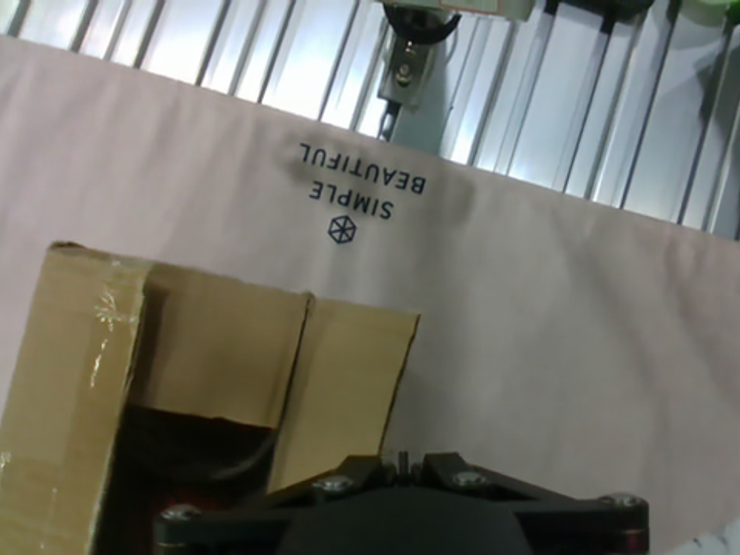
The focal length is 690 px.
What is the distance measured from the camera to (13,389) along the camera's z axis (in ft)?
0.936

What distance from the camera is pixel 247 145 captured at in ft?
1.462

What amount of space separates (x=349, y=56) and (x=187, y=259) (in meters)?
0.167

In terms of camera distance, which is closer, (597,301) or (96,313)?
(96,313)

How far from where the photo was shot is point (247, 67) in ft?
1.493

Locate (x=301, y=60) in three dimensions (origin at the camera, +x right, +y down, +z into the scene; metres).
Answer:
(-0.044, -0.141, 0.456)

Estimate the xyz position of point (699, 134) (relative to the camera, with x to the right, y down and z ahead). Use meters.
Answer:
(0.220, -0.095, 0.454)

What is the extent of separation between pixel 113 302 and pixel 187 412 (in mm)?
52

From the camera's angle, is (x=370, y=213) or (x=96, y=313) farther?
(x=370, y=213)

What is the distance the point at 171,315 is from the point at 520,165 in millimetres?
257

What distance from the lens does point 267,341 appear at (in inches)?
11.53

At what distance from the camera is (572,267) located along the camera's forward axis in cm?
44.0

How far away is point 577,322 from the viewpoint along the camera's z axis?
1.434 feet

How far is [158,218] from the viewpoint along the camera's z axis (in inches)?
17.34

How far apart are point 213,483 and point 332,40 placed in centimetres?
28.2

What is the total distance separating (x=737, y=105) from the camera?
456 mm

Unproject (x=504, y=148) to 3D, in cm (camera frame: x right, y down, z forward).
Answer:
(8.9, -8.5, 45.3)

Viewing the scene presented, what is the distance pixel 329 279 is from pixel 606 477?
213 mm

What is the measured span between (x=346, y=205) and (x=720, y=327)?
0.830 feet

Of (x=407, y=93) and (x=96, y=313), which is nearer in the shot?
(x=96, y=313)

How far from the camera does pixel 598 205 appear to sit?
0.445 meters
